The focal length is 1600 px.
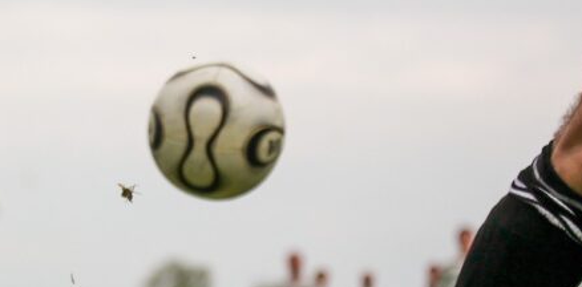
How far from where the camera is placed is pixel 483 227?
454cm

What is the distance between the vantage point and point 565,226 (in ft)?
14.1

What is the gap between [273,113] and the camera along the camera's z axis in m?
5.15

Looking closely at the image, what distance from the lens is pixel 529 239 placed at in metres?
4.36

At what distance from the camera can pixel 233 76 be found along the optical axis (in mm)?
5165

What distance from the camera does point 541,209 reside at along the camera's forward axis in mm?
4332

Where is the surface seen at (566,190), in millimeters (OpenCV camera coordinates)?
(725, 125, 4279)

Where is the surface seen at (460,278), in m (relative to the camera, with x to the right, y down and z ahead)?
(0.48, 0.39, 4.60)

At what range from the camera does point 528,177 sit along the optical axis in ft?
14.5

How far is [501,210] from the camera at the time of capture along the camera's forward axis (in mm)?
4482

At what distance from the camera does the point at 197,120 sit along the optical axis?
5.05 meters

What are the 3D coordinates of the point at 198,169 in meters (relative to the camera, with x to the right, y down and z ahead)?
(-0.29, 0.08, 5.06)
